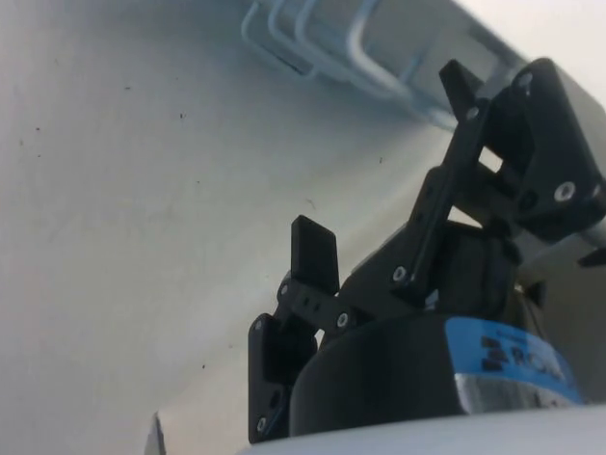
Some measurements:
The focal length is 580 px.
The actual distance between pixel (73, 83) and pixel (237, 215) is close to 17.5 centimeters.
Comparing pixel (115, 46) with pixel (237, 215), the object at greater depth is pixel (237, 215).
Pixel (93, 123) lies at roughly 48.7 centimeters from the camera.
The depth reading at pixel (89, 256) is 52.4 centimeters.
